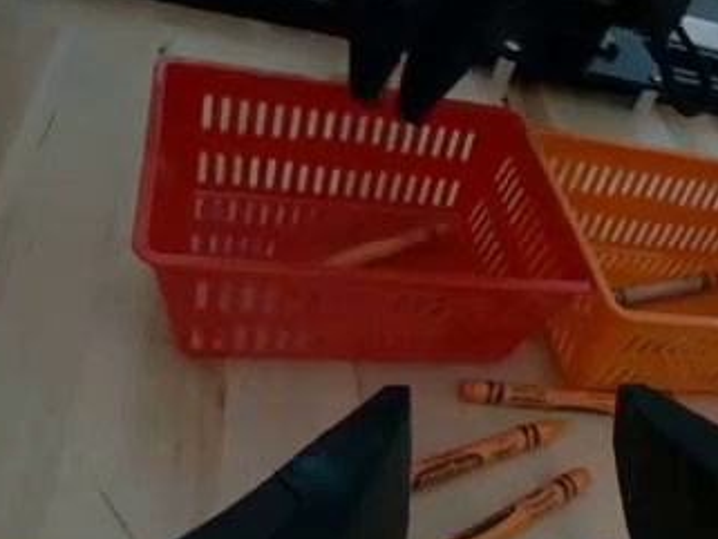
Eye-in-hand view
Measured across, the red basket at [289, 175] comes to 15 centimeters.
The distance from the camera to the orange crayon at [513, 519] is 24 centimeters.
In the real scene, the red basket at [289, 175] and the orange crayon at [513, 519] are separated by 17 centimeters, point to point.
The distance between the lens and the red basket at [289, 175] is 32 centimeters.
